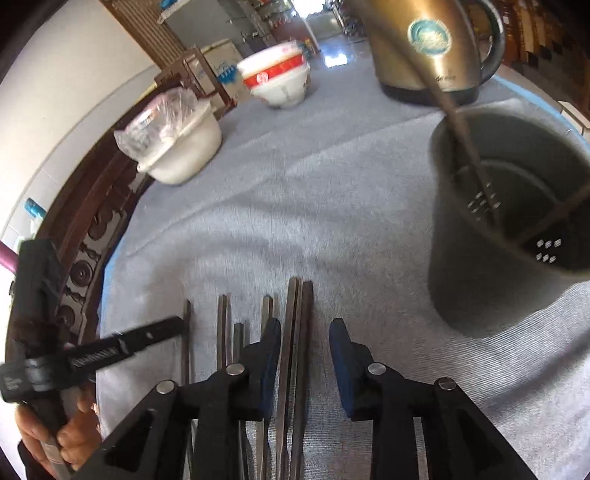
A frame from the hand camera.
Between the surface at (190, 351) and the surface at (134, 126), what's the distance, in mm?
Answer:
about 353 mm
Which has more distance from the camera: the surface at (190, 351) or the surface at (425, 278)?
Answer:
the surface at (190, 351)
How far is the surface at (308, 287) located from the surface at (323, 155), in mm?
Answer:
about 153 mm
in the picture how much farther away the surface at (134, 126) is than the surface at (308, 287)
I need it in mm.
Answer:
about 122 mm
